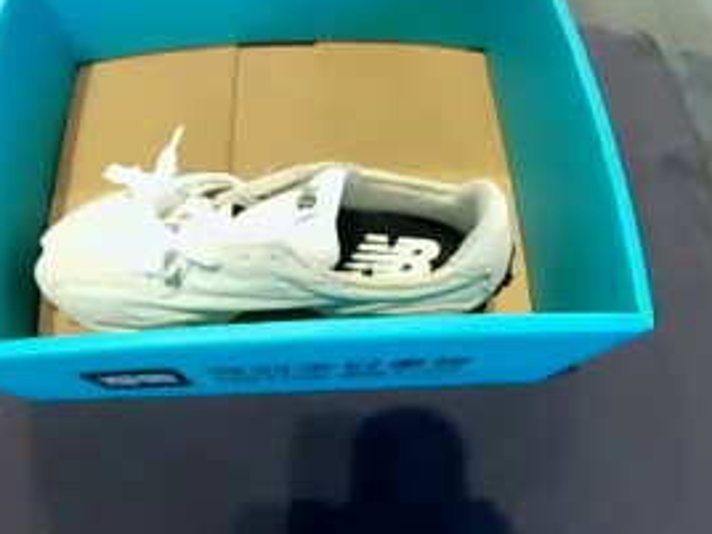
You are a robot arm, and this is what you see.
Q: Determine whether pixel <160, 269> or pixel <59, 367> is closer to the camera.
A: Pixel <59, 367>, by the look of it.
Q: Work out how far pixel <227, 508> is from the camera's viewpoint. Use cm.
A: About 32.6 cm.
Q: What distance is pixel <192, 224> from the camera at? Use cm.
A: Depth: 28.5 cm.
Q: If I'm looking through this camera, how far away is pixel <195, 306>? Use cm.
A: 29.3 cm, roughly.
